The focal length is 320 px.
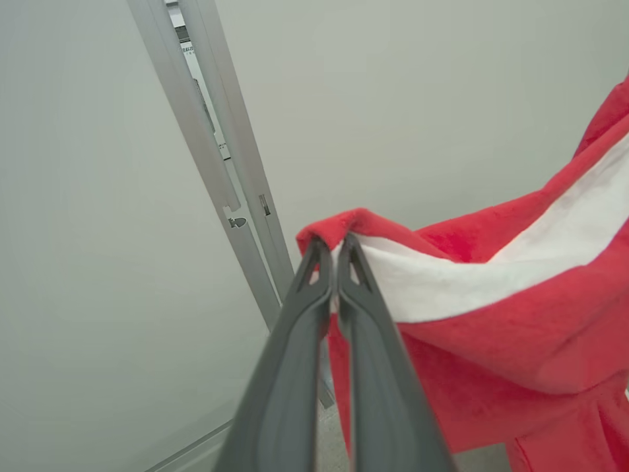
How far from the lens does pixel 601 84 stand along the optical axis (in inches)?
26.23

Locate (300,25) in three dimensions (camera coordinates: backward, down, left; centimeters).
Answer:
(-37.0, -24.9, 1.6)

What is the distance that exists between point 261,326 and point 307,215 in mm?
211

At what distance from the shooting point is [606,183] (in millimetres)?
169

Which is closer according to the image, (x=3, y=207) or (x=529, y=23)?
(x=3, y=207)

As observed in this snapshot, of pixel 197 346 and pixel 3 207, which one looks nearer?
pixel 3 207

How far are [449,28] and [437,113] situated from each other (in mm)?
123

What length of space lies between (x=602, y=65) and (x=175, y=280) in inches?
36.97

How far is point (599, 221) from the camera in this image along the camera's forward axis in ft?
0.53

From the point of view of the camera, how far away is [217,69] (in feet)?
1.17

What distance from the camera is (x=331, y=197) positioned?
49.8cm

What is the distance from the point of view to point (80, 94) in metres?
0.32

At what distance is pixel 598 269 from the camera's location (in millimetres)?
150

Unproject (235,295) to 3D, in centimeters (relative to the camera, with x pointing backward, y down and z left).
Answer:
(-50.5, 9.1, 12.2)

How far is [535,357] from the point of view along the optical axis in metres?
0.14

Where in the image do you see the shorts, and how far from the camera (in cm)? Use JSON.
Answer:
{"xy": [535, 290], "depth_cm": 13.8}

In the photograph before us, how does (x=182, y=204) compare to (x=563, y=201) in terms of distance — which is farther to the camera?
(x=182, y=204)

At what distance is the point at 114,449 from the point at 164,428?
0.269 ft
